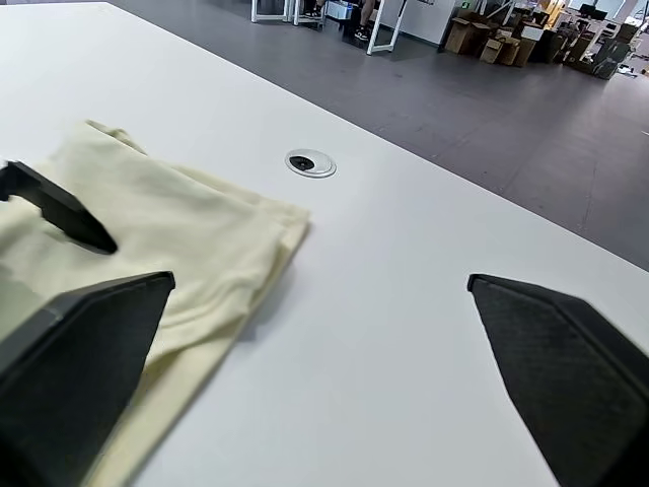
sensor-to-shirt at [193, 228] distance ... 23.7 cm
range to pixel [245, 417] ... 17.1 cm
d(pixel [503, 318], the shirt at [193, 228]) ... 21.9 cm
pixel [289, 217] camera range ... 28.5 cm
point-to-point distance pixel [188, 294]–pixel [289, 217] ... 11.4 cm
